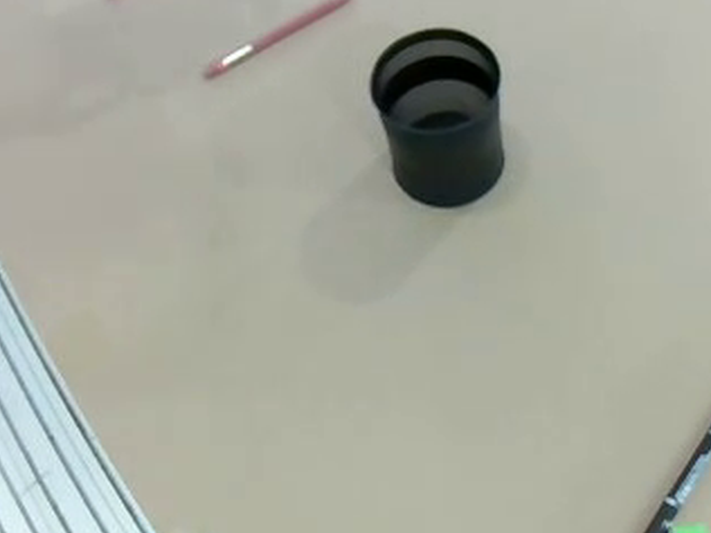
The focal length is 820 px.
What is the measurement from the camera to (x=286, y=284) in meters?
0.576

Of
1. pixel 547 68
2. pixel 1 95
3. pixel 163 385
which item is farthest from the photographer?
pixel 1 95

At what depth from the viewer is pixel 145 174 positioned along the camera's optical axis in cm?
64.0

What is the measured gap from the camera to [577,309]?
1.734 ft

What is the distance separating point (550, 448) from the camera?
19.46 inches

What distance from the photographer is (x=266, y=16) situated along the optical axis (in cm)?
68.5

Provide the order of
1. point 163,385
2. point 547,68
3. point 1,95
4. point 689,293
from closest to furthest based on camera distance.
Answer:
point 689,293 → point 163,385 → point 547,68 → point 1,95

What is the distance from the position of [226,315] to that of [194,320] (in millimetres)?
24

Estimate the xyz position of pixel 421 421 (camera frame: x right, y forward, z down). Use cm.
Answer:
(4.2, 51.8, 9.9)

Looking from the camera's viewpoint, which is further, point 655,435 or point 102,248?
point 102,248

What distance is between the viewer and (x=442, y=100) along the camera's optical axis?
56.6cm

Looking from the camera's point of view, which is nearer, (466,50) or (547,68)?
(466,50)

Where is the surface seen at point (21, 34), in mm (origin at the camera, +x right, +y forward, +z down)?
(-330, 741, -230)

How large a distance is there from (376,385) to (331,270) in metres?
0.090

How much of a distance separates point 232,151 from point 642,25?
341 millimetres

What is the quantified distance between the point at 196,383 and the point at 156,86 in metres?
0.268

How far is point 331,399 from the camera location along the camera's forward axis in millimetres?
536

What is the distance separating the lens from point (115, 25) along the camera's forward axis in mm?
718

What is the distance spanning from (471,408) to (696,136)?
263mm

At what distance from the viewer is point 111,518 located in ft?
2.190

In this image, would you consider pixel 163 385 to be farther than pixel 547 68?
No

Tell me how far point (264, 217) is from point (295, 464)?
18.6 centimetres

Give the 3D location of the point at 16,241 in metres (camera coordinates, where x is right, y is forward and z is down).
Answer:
(-0.280, 0.639, -0.023)
